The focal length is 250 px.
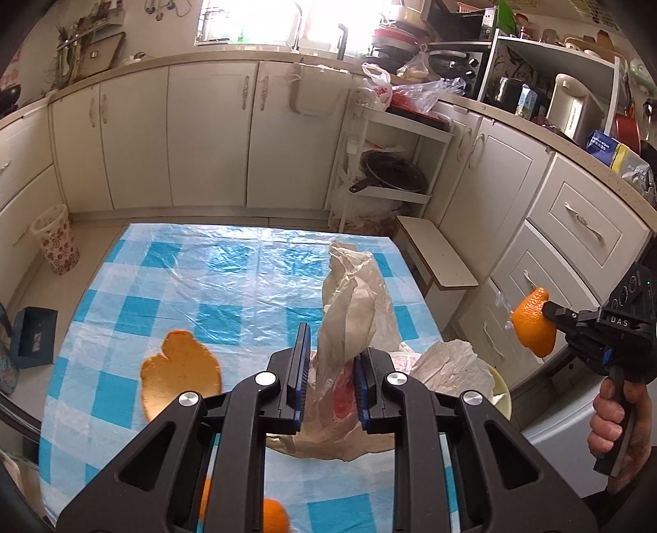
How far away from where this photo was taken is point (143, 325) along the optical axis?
231 millimetres

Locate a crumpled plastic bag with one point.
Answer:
(349,311)

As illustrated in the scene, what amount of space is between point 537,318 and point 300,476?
26.0 cm

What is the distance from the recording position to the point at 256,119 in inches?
32.51

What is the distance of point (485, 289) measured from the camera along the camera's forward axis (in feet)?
2.223

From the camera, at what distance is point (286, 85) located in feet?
2.473

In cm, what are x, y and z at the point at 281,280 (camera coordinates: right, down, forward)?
(-6.0, 1.9, 33.3)

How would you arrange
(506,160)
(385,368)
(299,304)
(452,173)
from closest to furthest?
1. (385,368)
2. (299,304)
3. (506,160)
4. (452,173)

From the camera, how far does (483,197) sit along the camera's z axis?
0.684 meters

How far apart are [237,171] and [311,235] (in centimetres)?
72.7

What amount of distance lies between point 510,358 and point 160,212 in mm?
1493

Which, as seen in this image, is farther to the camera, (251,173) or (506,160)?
(251,173)

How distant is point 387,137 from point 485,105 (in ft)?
1.487

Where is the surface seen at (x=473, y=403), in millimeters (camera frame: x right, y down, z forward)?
(47, 44, 62)

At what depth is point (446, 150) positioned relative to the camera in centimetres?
81.8

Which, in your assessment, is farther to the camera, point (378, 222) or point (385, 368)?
point (378, 222)

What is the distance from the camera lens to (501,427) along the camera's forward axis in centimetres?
4.9

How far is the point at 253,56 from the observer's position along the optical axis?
2.131 feet
